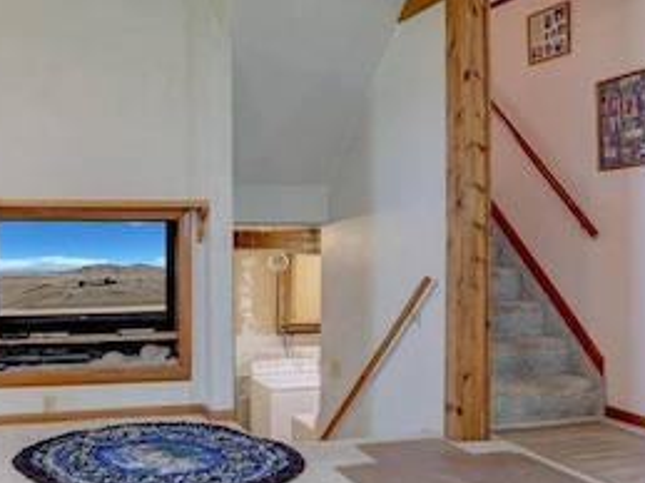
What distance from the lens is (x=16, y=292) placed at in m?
5.01

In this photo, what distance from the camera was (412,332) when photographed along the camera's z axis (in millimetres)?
5139

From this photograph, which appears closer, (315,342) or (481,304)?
(481,304)

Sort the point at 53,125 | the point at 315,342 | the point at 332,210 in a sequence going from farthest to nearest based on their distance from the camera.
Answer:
1. the point at 315,342
2. the point at 332,210
3. the point at 53,125

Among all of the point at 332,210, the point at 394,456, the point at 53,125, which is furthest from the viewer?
the point at 332,210

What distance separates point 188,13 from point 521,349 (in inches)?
114

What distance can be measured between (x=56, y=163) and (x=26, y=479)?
6.35 feet

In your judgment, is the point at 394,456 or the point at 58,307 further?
the point at 58,307

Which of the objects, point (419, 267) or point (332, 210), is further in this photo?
point (332, 210)

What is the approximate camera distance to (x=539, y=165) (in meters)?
5.58

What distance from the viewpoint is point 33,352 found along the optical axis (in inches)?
199

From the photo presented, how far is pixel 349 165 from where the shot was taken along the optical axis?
19.8ft

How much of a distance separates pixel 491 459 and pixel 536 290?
5.93 ft

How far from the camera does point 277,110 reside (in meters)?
5.65

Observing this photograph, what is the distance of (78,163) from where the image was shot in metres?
4.99

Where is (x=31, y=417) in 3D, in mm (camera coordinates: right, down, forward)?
(-1700, 1019, 4926)

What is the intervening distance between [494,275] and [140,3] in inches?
113

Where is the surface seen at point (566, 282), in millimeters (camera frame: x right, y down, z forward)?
(1532, 253, 5475)

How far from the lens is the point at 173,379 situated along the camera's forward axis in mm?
5185

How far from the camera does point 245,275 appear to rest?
9.23 m

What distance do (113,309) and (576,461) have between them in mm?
2773

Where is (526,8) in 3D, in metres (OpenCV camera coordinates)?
(1.39, -1.59, 5.83)

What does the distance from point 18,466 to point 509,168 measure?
12.4ft
